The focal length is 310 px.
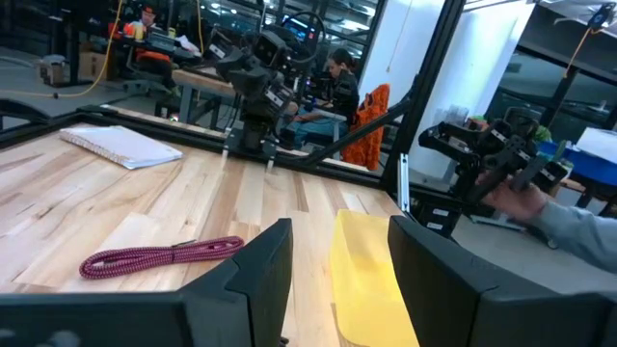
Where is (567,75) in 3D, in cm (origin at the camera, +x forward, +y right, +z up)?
(451.3, 374.0, 147.2)

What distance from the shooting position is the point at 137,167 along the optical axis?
1.782 ft

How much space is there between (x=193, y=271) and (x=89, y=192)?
216 millimetres

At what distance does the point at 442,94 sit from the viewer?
4133 millimetres

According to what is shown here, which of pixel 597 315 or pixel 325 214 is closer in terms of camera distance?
pixel 597 315

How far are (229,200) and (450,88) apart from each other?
4248 mm

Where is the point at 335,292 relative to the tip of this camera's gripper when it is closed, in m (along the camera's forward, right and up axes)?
(0.267, 0.018, -0.122)

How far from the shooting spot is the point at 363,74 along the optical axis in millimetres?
4217

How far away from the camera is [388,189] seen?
0.813 meters

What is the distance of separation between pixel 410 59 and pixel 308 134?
7.517 feet

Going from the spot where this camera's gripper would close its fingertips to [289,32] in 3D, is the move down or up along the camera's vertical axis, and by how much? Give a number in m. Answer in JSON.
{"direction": "up", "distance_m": 0.303}

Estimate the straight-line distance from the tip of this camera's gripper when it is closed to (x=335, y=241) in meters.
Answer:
0.321

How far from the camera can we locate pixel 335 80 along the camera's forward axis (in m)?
2.477

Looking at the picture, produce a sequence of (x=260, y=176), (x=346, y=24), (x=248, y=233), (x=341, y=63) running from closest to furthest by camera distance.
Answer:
(x=248, y=233), (x=260, y=176), (x=341, y=63), (x=346, y=24)

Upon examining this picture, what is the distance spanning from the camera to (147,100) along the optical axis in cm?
416.9

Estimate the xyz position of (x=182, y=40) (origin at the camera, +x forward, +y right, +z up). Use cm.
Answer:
(376.9, -156.8, 164.6)

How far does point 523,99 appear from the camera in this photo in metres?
4.658

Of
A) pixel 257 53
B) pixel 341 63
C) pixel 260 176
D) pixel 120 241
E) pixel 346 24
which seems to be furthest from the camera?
pixel 346 24

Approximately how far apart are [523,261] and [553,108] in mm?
3152

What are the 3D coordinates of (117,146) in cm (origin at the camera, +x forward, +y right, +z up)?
(57.6, -36.2, 5.6)

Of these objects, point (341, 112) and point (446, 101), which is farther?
point (446, 101)

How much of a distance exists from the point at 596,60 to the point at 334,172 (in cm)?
566.7

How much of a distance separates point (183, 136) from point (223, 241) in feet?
1.393

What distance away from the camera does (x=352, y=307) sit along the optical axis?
0.945ft

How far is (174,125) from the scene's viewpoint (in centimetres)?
83.6

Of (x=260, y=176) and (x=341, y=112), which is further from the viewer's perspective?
(x=341, y=112)

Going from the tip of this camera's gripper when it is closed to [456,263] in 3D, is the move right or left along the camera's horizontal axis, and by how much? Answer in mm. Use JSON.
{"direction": "right", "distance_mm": 22}
